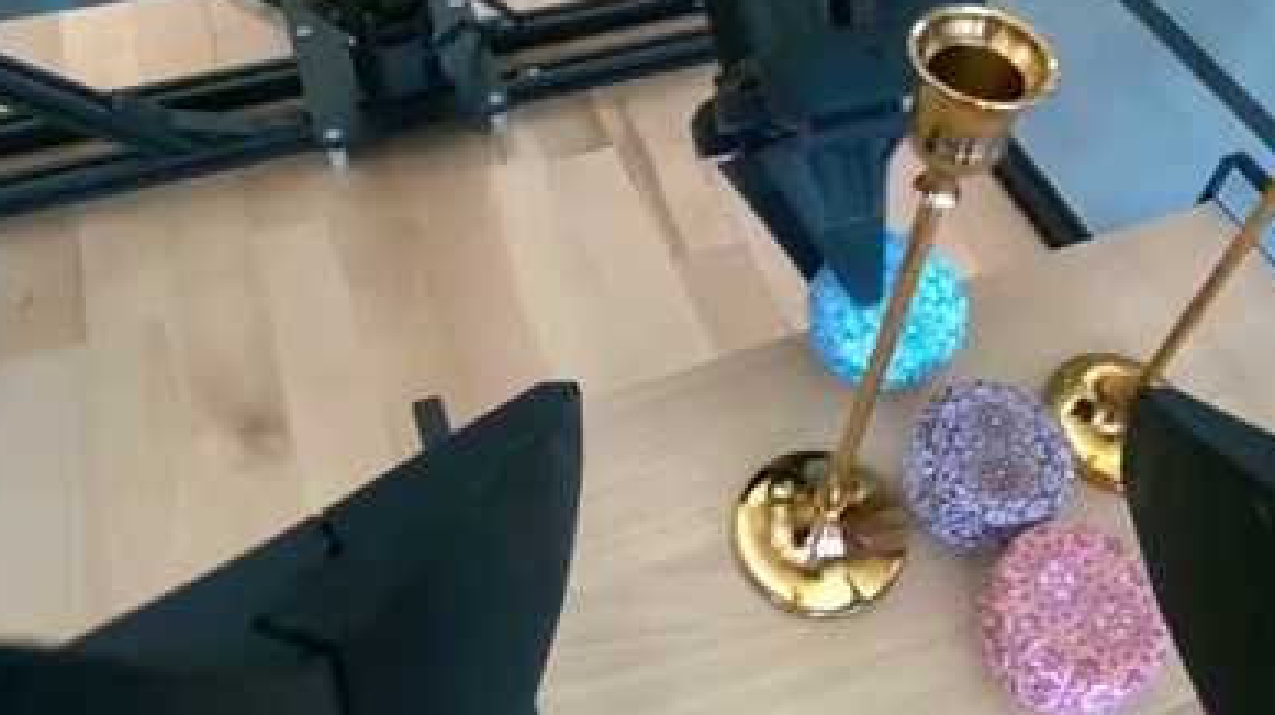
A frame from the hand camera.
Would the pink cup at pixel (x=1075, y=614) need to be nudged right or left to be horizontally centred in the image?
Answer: left
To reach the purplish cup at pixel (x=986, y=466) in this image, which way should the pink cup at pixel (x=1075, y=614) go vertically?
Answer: up
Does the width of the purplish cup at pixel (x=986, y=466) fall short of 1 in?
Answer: no
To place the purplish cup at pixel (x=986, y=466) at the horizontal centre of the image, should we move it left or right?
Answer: left
